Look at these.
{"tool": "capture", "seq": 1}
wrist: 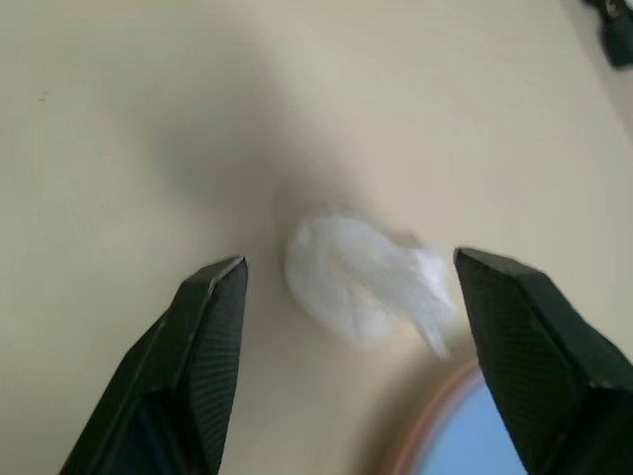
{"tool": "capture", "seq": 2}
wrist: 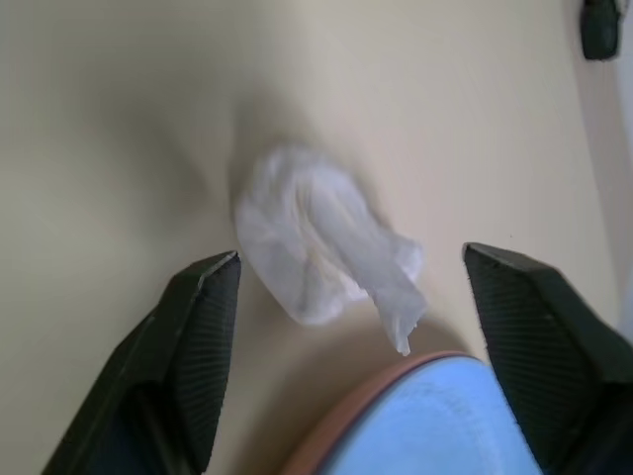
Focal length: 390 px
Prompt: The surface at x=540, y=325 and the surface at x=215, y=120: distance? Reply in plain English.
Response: Estimated: 10.4cm.

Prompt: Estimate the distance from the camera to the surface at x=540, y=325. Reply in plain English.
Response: 6.9cm from the camera.

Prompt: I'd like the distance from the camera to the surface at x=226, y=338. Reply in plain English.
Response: Close to 8.8cm.

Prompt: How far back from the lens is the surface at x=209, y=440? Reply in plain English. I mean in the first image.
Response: It's 6.7cm away.

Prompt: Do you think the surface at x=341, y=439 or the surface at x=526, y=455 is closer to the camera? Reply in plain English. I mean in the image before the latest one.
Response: the surface at x=526, y=455

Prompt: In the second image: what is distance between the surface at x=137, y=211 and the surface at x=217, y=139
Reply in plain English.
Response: Roughly 3.4cm.

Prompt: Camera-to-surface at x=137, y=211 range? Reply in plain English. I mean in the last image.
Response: About 10.5cm.

